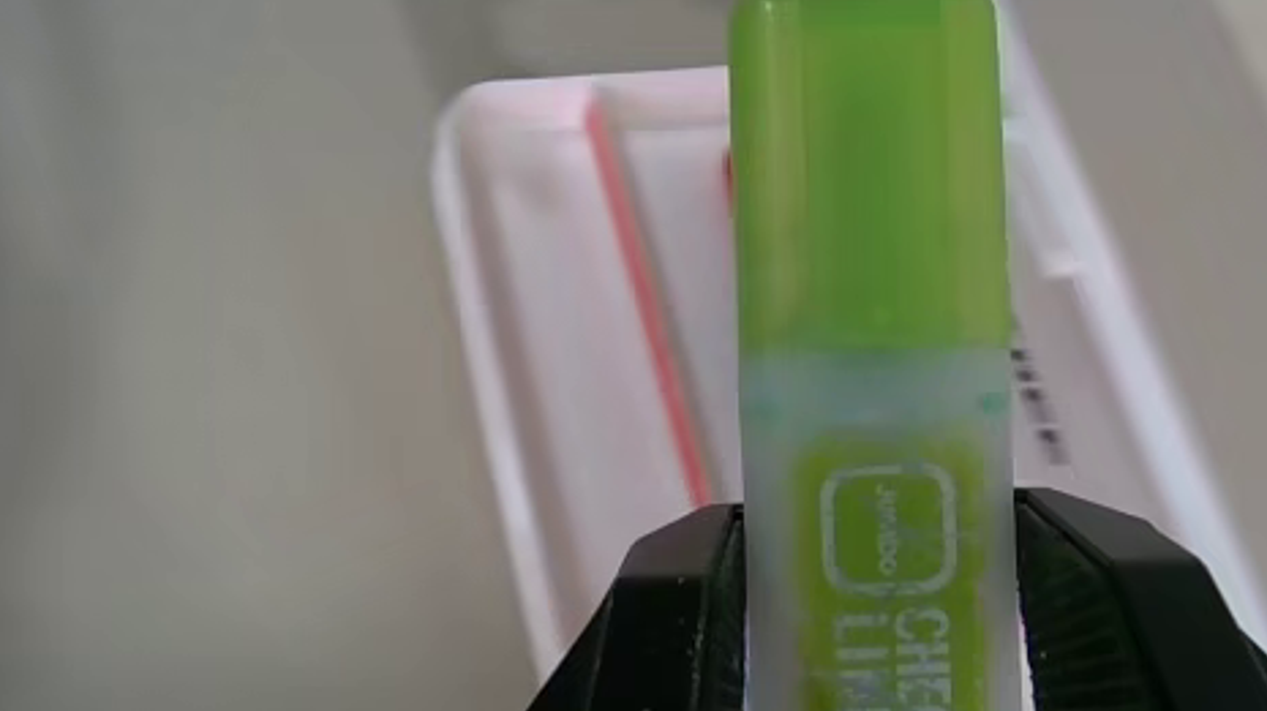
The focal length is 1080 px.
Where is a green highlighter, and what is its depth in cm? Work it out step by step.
Pixel: (867, 107)
Endpoints: (748, 542), (1012, 533)
Size in pixels = √((1012 - 748)² + (542 - 533)²) = 264 px
Actual size ≈ 2.3 cm
Depth = focal length · actual size / size in pixels = 1080 · 2.3 / 264 = 9.4 cm
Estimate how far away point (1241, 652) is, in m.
0.068
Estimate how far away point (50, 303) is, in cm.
19.6
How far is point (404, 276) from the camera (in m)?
0.217
